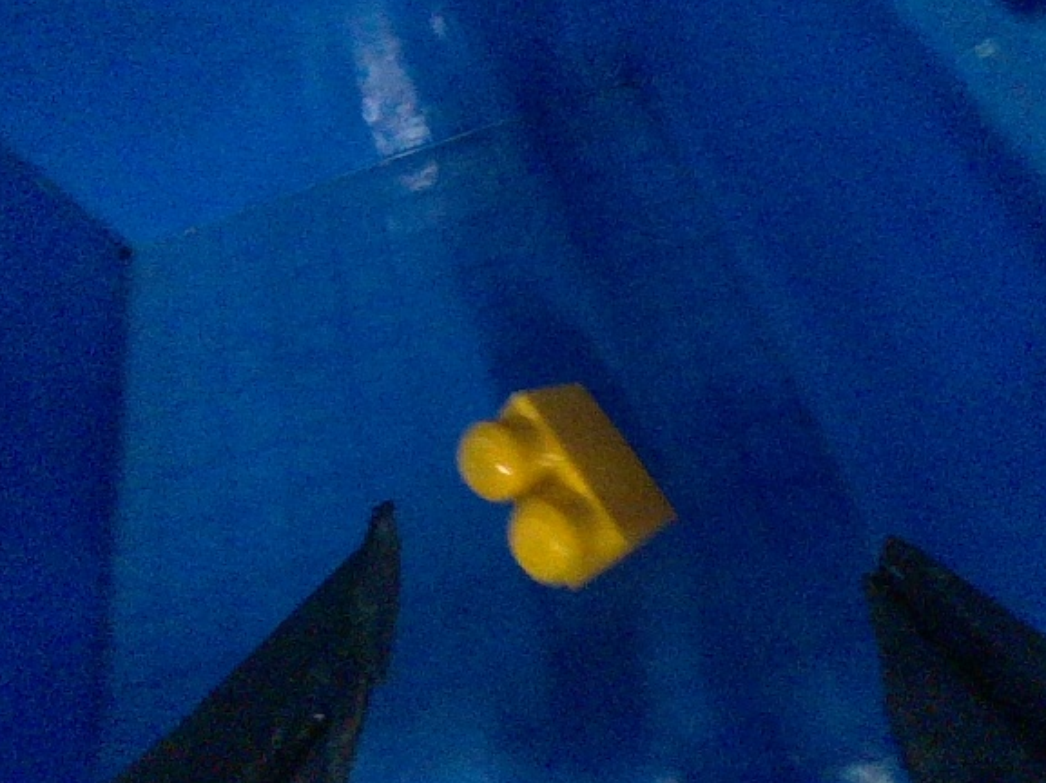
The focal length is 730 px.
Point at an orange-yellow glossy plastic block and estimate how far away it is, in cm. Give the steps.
Location: (552, 457)
Edges: (505, 406), (615, 563)
Size in the image = sqrt((615 - 505)^2 + (563 - 406)^2) = 192 px
Real size ≈ 7.3 cm
Depth = focal length * real size / size in the image = 730 * 7.3 / 192 = 27.8 cm
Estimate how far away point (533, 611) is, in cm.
26.8
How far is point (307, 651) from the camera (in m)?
0.076
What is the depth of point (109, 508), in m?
0.325
